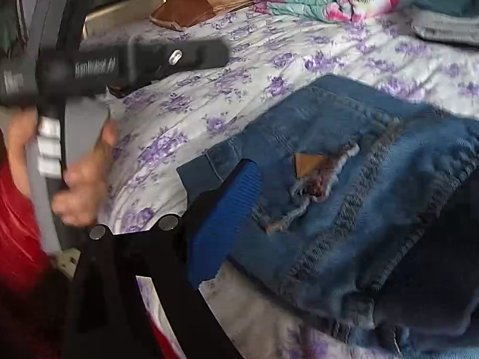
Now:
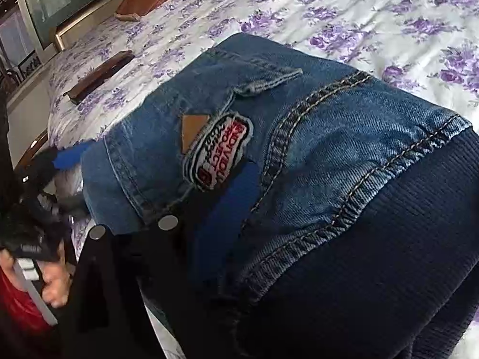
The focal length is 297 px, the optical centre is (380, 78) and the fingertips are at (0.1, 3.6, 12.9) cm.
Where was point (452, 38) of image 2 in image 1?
out of view
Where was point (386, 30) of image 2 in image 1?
[444, 90]
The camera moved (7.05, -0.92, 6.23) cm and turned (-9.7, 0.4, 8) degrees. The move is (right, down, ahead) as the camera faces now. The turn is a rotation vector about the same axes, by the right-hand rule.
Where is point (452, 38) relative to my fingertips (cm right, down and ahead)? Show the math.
Same point in image 1: out of view, so can't triangulate
Depth by eye ≈ 27.5 cm
Right of the camera ≈ 6.9 cm
Down from the camera ≈ -3.8 cm
Offset = (right, down, depth) - fingertips = (6.9, -3.8, 27.5) - (0.1, 3.6, 12.9) = (6.8, -7.4, 14.6) cm
Between the fingers? no
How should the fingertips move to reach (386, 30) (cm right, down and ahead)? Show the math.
Same point in image 1: (444, 90)
Lens distortion: small
Corrected for the turn = (444, 90) rotated by (9.7, -0.4, -8) degrees = (440, 31)
Parallax in x = 440 - 386 = 54 px
Pixels from centre = 440 - 380 = 60 px
Depth = (focal length · move right - pixels from centre · move ahead) / parallax = (297 · 7.05 - 60 · 6.23) / 54 = (2093.85 - 373.8) / 54 = 1720.05 / 54 = 31.9 cm
Right of the camera = (x - centre x) · depth / focal length = (386 - 380) · 31.9 / 297 = 0.6 cm
Down from the camera = (y - centre y) · depth / focal length = (30 - 78) · 31.9 / 297 = -5.2 cm
Offset = (right, down, depth) - fingertips = (0.6, -5.2, 31.9) - (0.1, 3.6, 12.9) = (0.5, -8.8, 19.0) cm
Between the fingers? no
